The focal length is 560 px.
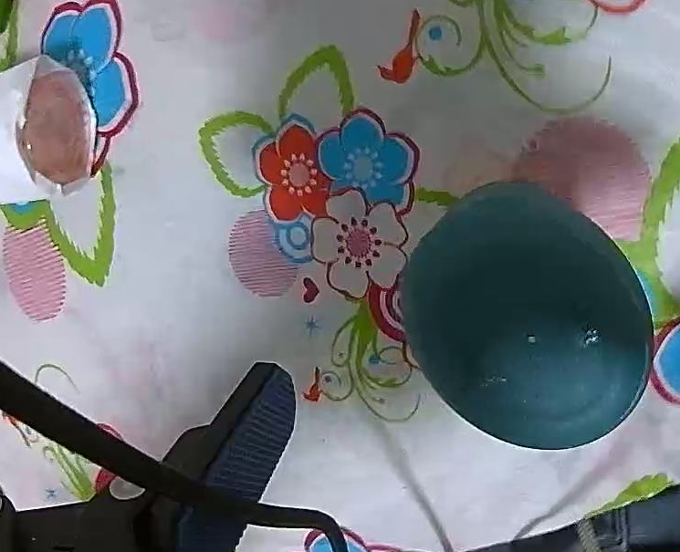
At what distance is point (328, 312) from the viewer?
0.795 feet

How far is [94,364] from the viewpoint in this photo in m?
0.290

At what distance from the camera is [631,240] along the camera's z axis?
200 millimetres

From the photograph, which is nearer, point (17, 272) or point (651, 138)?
point (651, 138)

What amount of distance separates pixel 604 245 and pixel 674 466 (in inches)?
6.48

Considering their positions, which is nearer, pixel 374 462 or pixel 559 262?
pixel 559 262

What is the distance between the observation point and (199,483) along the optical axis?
0.284 ft

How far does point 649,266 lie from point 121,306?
9.82 inches

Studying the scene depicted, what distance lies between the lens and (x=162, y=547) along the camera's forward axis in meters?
0.077

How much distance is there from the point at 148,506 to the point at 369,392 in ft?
0.554

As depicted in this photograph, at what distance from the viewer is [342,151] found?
22.7 centimetres

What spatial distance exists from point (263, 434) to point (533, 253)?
0.219 ft

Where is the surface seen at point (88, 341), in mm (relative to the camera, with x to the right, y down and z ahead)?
(-142, 38, 288)

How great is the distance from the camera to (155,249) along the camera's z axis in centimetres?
26.3

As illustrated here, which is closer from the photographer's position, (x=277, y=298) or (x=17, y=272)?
(x=277, y=298)

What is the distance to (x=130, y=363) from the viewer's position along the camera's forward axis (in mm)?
281

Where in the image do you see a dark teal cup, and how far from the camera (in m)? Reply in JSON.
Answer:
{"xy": [527, 318], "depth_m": 0.113}

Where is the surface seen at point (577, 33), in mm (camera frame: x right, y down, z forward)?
(90, -96, 190)

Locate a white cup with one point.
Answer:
(0, 136)
